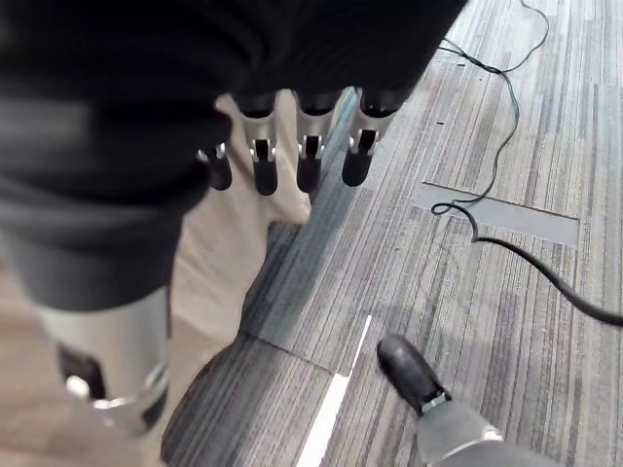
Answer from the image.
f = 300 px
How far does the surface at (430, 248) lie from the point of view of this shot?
64.3 centimetres or so.
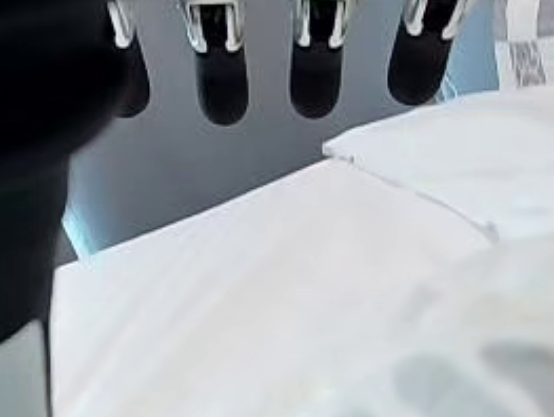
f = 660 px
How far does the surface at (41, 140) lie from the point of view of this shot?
5.5 centimetres or so.
